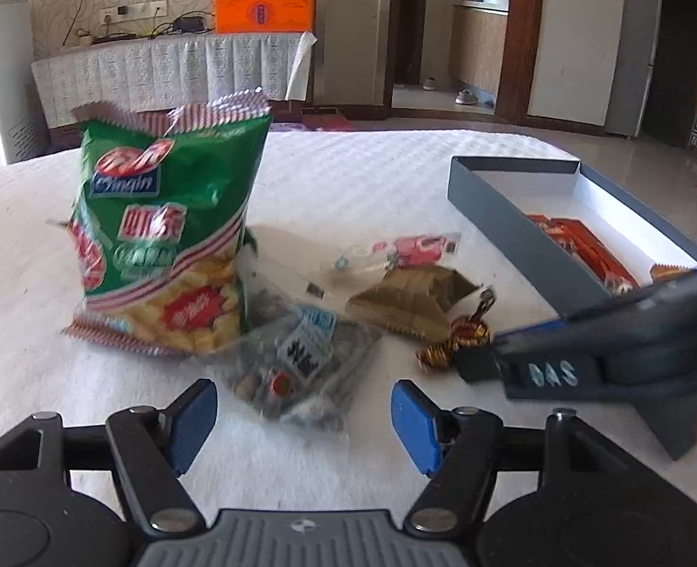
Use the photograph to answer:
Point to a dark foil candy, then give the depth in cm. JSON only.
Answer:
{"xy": [460, 341], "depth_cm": 24.1}

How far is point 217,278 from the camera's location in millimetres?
204

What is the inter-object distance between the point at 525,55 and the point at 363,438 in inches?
129.01

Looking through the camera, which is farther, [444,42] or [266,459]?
[444,42]

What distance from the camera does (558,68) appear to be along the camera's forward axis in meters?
2.767

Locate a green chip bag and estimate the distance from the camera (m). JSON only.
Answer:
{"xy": [165, 235], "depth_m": 0.185}

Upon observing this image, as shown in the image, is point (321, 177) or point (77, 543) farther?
point (321, 177)

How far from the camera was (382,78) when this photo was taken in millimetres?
2500

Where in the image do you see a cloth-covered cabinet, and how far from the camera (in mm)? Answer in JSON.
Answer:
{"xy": [165, 69], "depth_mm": 1773}

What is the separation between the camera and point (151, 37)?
1783 mm

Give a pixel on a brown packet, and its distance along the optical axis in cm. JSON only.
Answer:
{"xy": [413, 294], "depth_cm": 24.7}

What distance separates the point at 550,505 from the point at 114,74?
2260 millimetres

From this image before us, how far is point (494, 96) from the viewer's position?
126.88 inches

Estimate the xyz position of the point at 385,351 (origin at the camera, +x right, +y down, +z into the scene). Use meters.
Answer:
(0.022, 0.039, 0.256)

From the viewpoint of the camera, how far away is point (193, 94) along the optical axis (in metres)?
1.885

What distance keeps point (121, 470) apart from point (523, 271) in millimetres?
323

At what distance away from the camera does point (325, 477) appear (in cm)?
18.6

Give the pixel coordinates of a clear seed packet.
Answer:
(301, 359)

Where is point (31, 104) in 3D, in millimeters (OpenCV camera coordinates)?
(-1660, -974, 1753)

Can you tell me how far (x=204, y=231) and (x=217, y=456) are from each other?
0.345ft

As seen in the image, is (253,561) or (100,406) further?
(100,406)

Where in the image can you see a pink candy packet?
(401, 252)

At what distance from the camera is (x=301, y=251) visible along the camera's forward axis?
13.38 inches
